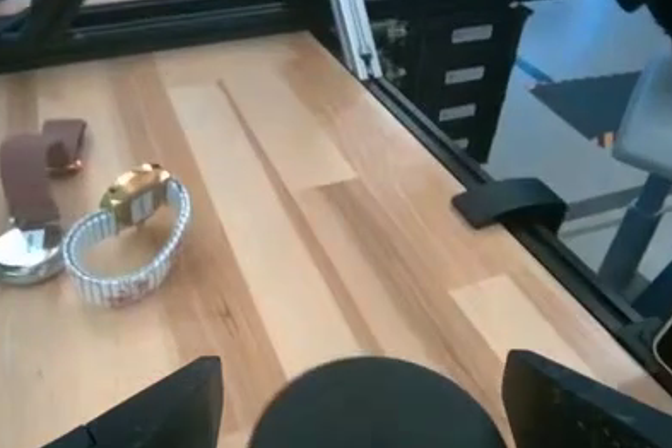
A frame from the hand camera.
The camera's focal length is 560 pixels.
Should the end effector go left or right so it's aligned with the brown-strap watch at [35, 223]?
Left
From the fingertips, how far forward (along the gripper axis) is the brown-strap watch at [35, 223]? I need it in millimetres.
Approximately 172 millimetres
